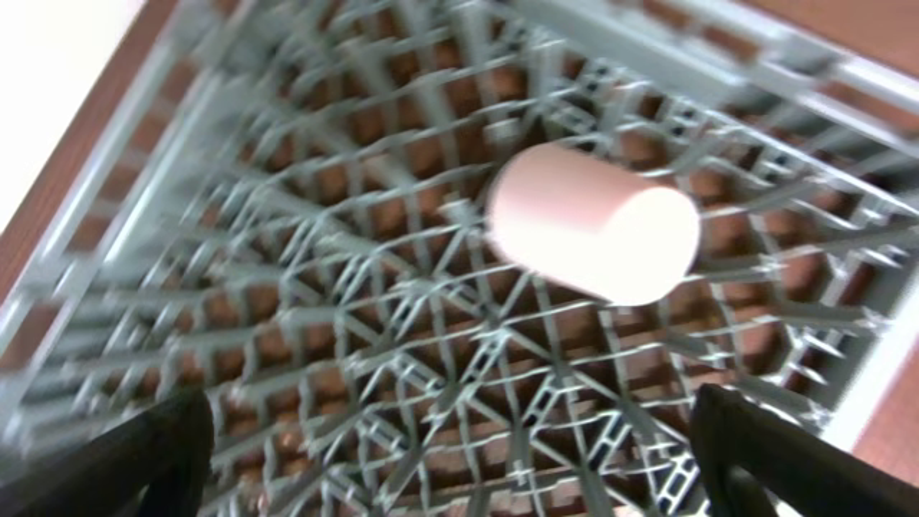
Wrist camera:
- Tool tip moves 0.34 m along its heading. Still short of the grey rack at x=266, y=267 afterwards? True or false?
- False
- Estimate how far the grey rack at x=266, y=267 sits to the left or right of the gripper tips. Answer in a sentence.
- The lateral move that lines the hand up with the grey rack at x=266, y=267 is 0.147 m left.
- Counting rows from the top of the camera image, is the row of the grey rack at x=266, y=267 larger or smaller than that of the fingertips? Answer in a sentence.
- The row number is smaller for the grey rack at x=266, y=267.
